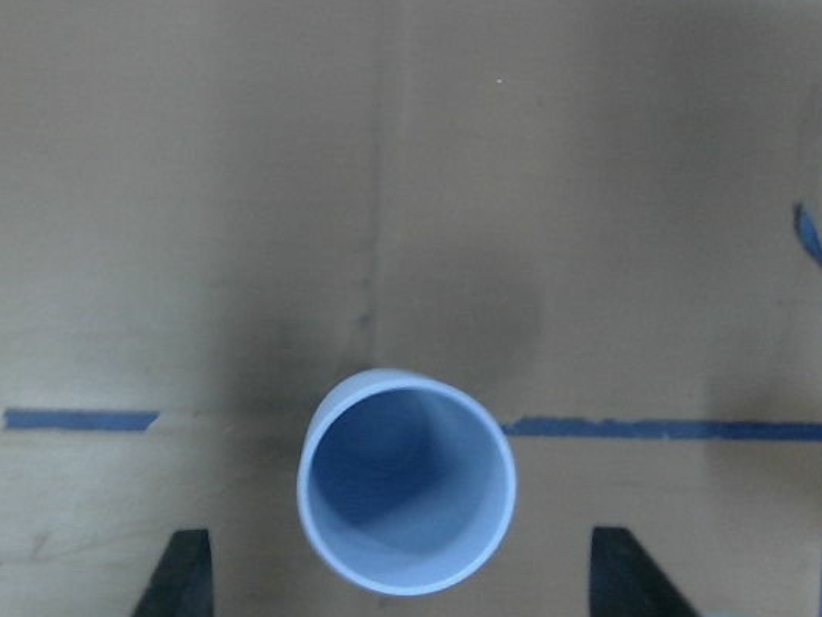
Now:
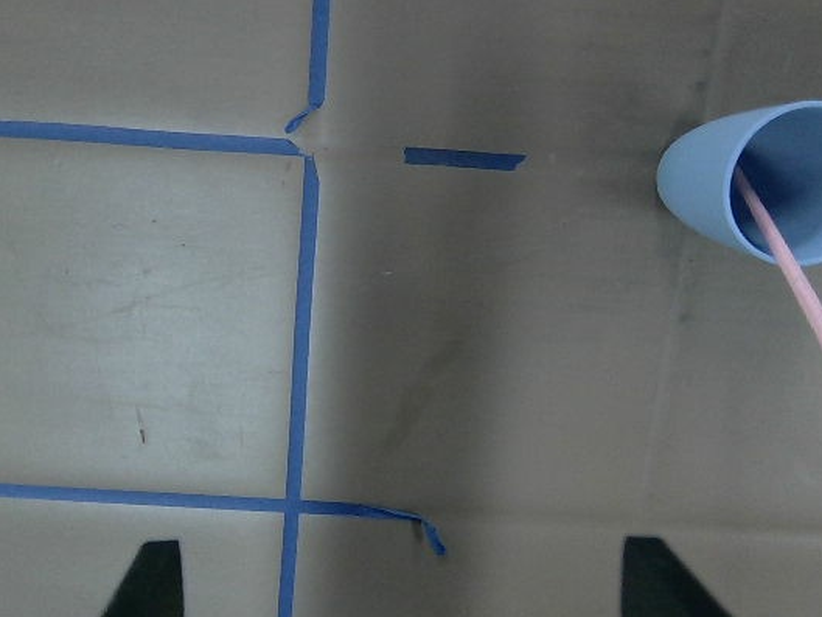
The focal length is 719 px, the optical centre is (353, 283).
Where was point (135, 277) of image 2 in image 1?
out of view
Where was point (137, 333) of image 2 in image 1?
out of view
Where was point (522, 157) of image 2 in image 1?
[155, 415]
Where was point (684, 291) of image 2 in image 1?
hidden
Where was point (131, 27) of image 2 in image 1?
out of view
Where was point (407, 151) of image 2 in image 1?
[8, 413]
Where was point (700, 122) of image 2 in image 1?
[369, 362]
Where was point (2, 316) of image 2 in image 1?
out of view
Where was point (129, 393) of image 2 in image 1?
out of view
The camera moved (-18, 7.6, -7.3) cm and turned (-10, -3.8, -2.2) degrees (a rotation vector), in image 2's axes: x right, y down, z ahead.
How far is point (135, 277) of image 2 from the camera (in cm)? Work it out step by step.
Same point in image 1: out of view, so can't triangulate
Depth by eye ≈ 45.4 cm
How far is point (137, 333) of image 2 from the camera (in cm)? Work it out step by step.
Same point in image 1: out of view, so can't triangulate
Depth by eye ≈ 46.2 cm
